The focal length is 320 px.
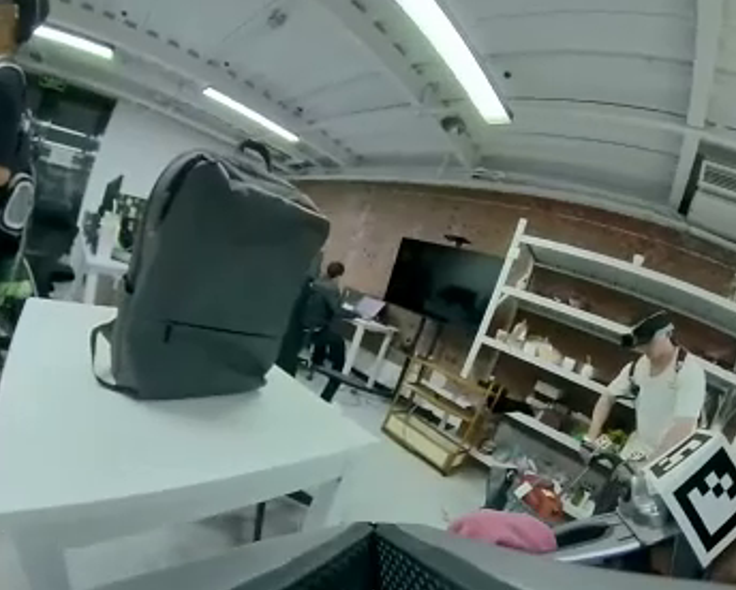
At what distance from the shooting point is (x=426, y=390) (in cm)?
260.1

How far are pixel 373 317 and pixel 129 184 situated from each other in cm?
404.6

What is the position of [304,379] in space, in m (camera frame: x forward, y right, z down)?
(3.271, -0.664, 0.868)

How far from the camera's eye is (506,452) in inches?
92.71

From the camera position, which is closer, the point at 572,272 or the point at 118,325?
the point at 118,325

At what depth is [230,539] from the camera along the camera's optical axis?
972 mm

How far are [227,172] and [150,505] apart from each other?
47.0 cm

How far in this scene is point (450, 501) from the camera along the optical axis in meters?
1.765

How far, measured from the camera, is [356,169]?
15.918 feet

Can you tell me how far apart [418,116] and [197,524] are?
382.6cm

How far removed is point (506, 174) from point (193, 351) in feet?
12.095

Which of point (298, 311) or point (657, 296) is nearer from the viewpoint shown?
point (298, 311)

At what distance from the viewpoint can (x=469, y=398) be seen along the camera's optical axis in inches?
108.56

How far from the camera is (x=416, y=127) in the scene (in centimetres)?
357.0

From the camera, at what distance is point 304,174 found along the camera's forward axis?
18.076 feet

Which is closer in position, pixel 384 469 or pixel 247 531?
pixel 247 531

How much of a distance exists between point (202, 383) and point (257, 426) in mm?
126

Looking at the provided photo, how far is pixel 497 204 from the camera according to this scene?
347.1 cm

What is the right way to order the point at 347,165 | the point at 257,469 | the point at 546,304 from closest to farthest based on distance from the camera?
the point at 257,469 → the point at 546,304 → the point at 347,165

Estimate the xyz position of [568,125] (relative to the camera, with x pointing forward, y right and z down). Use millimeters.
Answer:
(2458, 1653, -1511)

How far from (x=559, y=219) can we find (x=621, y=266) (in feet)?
3.731

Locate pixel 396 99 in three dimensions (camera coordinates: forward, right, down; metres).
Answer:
(3.170, 0.280, -1.989)

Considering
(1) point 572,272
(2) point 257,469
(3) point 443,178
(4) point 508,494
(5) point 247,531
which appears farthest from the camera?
(3) point 443,178
